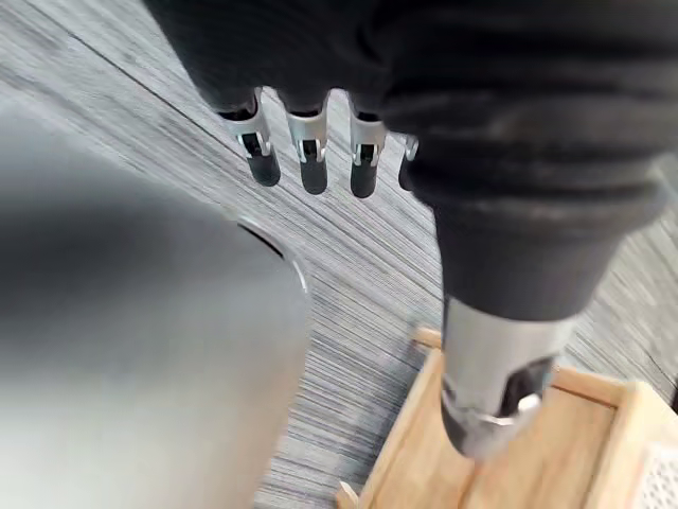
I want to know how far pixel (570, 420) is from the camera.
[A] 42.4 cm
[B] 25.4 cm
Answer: [A]
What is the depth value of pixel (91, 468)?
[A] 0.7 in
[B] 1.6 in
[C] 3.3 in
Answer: [C]
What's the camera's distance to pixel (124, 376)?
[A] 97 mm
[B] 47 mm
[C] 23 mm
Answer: [A]
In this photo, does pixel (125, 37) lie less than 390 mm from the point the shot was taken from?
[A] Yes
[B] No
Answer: [B]
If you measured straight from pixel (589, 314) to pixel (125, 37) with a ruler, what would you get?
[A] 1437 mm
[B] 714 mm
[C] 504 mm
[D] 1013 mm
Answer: [A]
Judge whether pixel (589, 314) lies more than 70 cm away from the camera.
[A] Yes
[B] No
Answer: [A]
